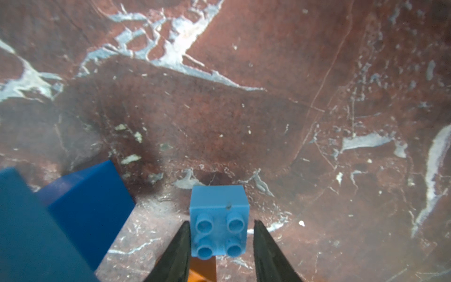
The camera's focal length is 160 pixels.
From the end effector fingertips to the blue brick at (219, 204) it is 0.020 m.
